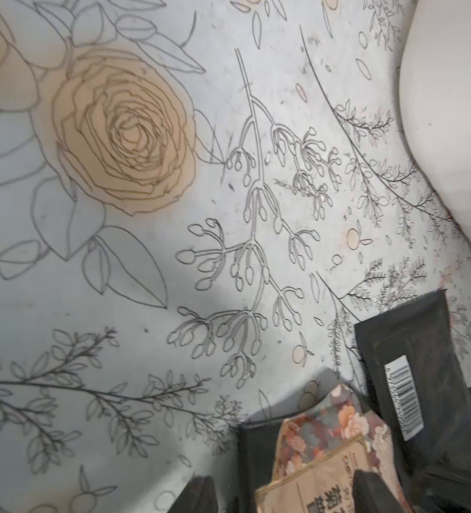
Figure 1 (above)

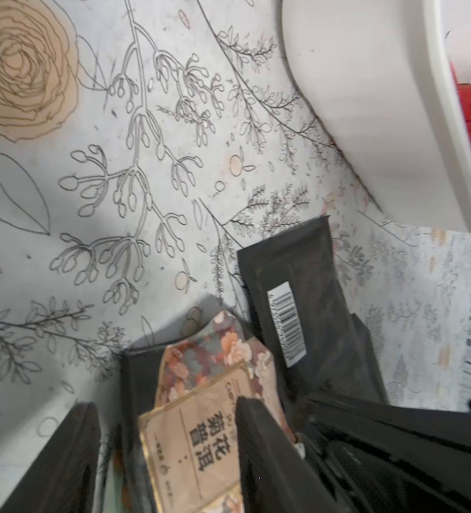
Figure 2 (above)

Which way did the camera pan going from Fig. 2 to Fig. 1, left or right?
left
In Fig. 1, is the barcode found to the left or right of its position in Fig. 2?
right
